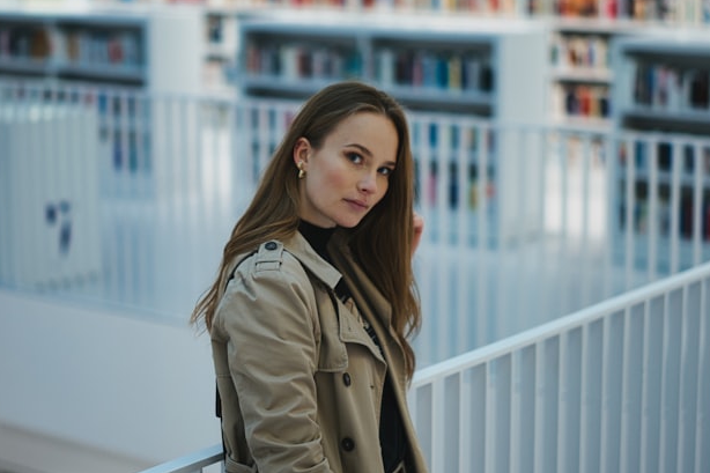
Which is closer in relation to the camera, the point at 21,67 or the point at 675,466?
the point at 675,466

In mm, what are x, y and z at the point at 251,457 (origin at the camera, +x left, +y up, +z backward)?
(143, -304, -1965)

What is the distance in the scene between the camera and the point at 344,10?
10.8m

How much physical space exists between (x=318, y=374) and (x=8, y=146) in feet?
17.6

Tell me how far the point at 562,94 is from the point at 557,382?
7437mm

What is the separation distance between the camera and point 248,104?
20.9 ft

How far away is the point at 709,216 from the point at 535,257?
93cm

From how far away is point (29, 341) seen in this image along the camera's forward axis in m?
7.17

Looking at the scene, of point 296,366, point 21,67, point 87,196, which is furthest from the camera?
point 21,67

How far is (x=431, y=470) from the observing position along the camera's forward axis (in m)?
2.44

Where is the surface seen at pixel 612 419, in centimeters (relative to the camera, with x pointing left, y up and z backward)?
(-52, -37, -291)

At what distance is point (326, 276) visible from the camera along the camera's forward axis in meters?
1.97

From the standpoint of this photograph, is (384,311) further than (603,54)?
No

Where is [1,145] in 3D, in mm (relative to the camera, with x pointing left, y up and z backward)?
(1773, 457, -7061)

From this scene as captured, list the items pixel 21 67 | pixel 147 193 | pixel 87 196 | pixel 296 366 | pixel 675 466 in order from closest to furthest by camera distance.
1. pixel 296 366
2. pixel 675 466
3. pixel 87 196
4. pixel 147 193
5. pixel 21 67

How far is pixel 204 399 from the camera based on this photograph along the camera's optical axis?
22.2 ft

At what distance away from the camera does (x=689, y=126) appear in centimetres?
774

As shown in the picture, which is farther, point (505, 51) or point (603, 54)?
point (603, 54)

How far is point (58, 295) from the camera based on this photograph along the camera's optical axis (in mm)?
7081

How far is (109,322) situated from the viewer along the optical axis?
688 cm

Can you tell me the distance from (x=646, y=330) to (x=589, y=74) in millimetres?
6987

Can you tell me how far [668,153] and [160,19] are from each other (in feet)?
12.1

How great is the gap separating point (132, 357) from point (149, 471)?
4909 millimetres
